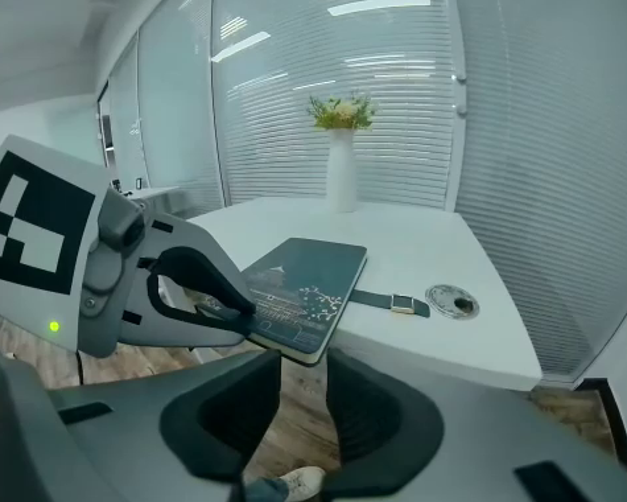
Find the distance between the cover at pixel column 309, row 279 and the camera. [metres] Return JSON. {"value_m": 0.213}
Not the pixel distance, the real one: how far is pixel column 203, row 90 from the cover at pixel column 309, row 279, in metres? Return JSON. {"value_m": 1.224}
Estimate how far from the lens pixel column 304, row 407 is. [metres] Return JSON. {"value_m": 0.686}
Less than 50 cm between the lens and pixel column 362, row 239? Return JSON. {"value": true}
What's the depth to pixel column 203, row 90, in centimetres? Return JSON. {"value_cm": 81.2}
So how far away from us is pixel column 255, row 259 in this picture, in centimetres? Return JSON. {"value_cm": 31.2}
